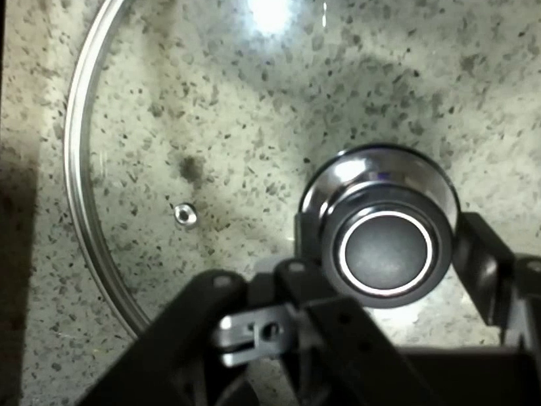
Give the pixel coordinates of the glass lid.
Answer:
(196, 118)

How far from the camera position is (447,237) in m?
0.151

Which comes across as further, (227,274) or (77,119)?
(77,119)

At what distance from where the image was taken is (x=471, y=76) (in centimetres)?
18.9

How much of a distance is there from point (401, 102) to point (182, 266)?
0.126 m

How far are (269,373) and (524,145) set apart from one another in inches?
6.44

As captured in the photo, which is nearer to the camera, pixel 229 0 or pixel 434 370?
pixel 434 370

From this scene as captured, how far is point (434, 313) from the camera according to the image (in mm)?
228

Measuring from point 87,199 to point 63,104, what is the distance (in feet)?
0.140

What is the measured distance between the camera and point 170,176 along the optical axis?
0.220m

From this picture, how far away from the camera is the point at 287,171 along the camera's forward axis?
21.2cm

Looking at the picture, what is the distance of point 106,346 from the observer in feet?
0.845

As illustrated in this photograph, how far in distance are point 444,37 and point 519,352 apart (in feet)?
0.437

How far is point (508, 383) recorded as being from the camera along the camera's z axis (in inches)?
3.36

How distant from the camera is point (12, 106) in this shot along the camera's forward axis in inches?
8.59

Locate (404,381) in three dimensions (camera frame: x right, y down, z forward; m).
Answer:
(0.021, 0.028, 0.076)

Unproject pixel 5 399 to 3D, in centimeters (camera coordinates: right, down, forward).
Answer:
(-14.5, 10.8, 27.8)

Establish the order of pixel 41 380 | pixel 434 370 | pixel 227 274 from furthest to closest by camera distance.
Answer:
pixel 41 380 > pixel 227 274 > pixel 434 370
